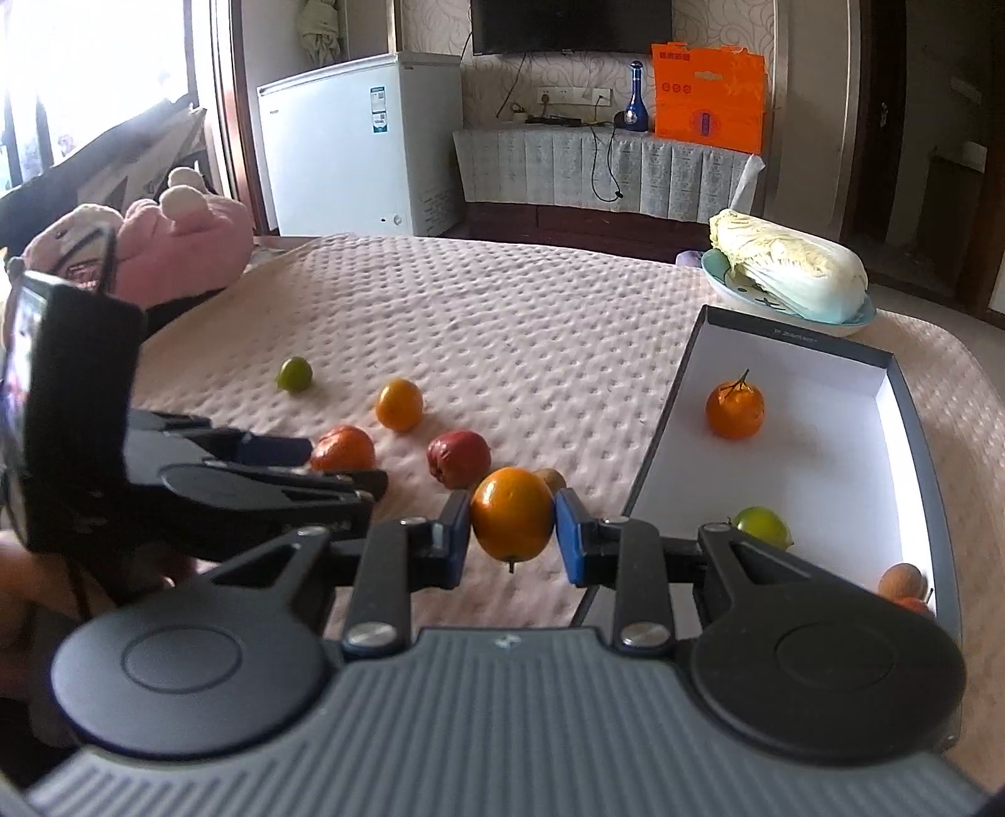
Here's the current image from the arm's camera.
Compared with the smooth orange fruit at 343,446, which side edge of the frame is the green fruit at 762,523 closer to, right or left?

right

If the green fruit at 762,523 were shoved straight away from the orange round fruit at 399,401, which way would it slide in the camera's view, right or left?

right

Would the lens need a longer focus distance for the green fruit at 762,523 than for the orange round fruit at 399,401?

no

